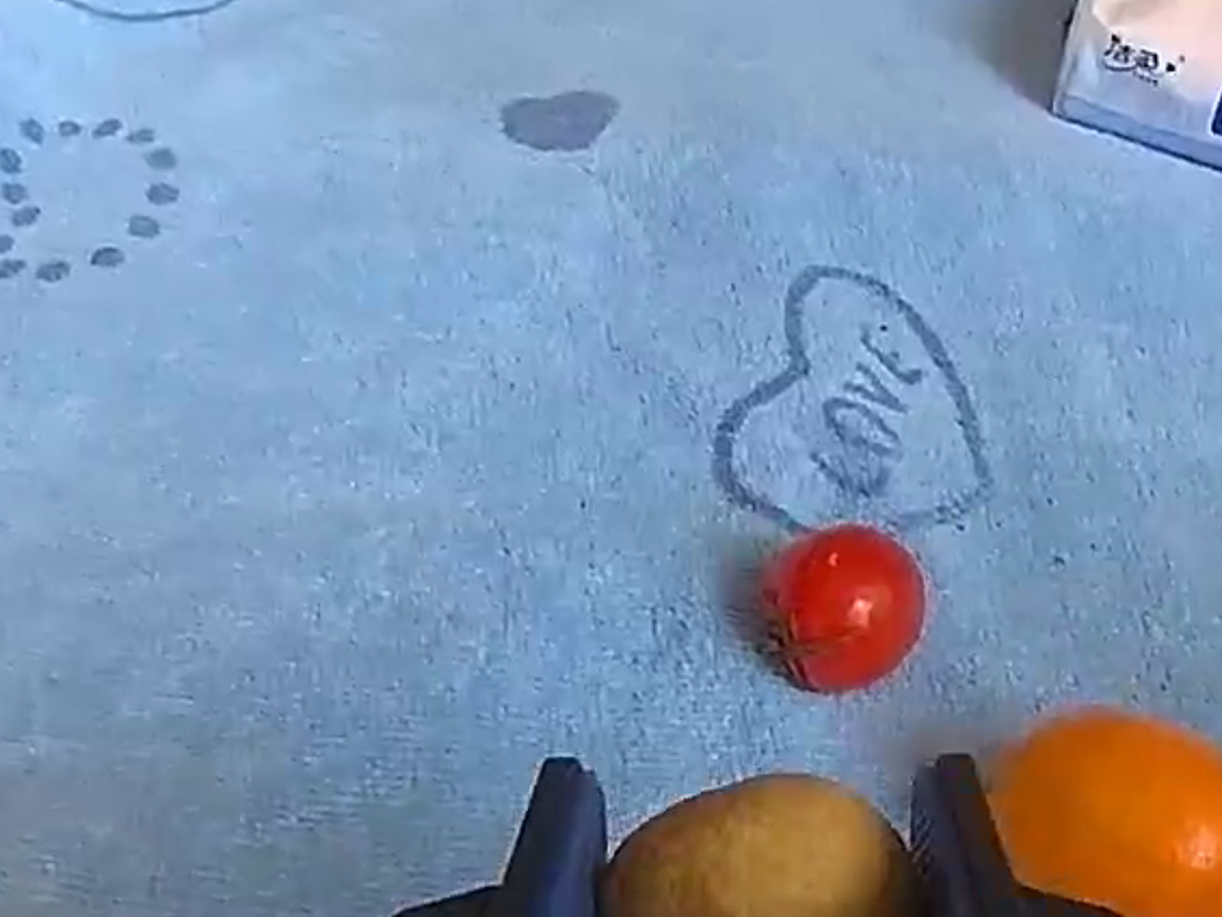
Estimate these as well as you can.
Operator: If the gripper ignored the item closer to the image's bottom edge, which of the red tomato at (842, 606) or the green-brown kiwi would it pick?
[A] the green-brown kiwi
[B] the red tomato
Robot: B
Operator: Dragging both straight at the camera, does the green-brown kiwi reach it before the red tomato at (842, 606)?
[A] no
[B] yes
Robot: B
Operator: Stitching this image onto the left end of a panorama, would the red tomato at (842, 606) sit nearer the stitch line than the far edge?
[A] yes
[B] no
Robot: A
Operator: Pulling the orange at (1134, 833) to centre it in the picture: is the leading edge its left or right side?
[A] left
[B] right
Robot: A
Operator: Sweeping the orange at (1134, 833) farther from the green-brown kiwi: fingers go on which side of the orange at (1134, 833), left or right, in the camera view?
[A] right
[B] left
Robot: B
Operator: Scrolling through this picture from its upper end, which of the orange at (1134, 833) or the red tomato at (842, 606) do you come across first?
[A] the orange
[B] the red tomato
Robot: B
